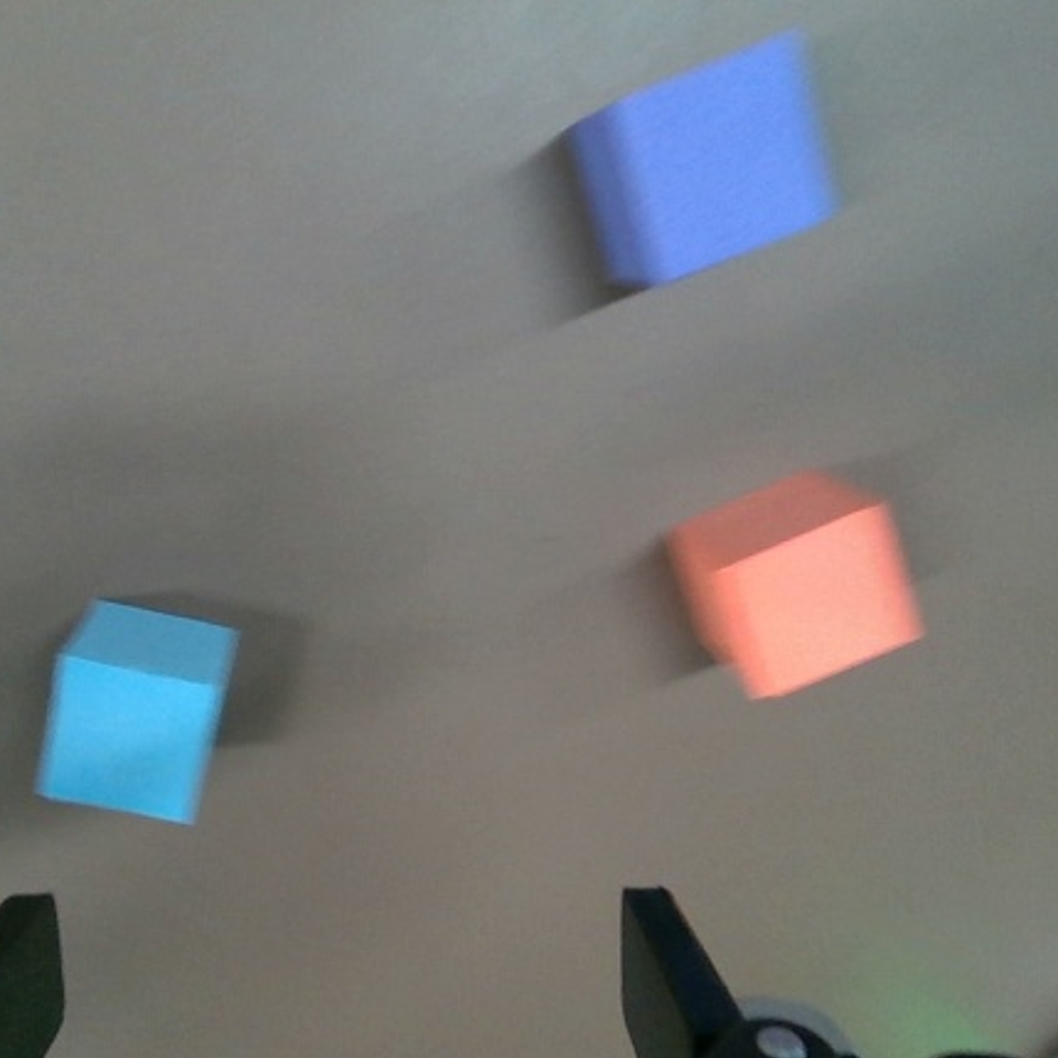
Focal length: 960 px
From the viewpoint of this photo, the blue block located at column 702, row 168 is 0.308 m away.
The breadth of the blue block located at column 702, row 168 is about 0.078 m.
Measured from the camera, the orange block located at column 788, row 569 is 0.359 m away.
